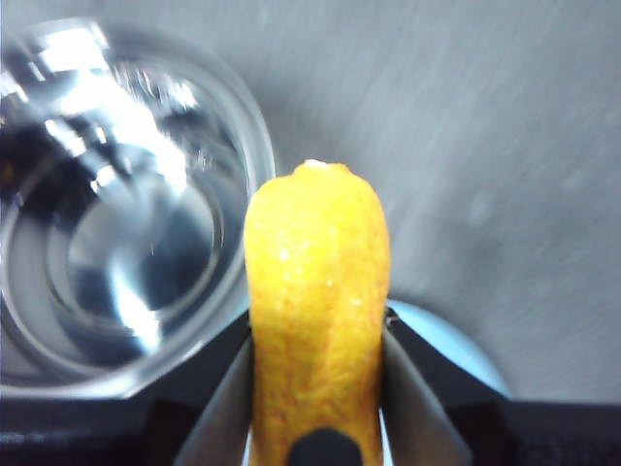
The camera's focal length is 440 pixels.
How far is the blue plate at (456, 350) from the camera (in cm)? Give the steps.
Physical size ≈ 10.3 cm
Edge pixels: (399, 301), (507, 387)
Size in pixels = √((507 - 399)² + (387 - 301)²) = 138 px
Distance = focal length × physical size / size in pixels = 440 × 10.3 / 138 = 32.8 cm
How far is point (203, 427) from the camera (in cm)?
7.9
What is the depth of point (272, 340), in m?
0.100
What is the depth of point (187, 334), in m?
0.220
